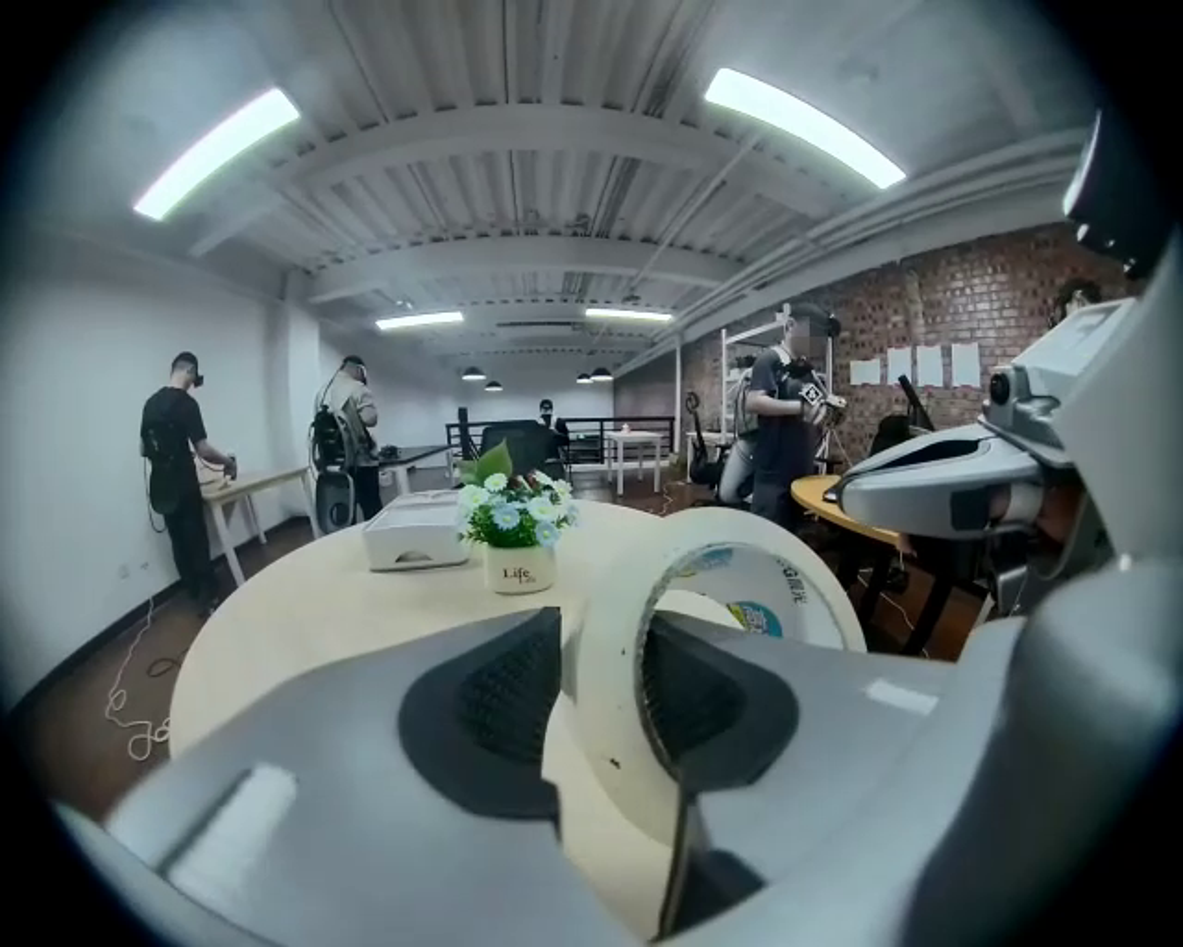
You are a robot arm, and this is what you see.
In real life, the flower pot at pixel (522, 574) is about 109 mm long.
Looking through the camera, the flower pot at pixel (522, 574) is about 397 mm away.
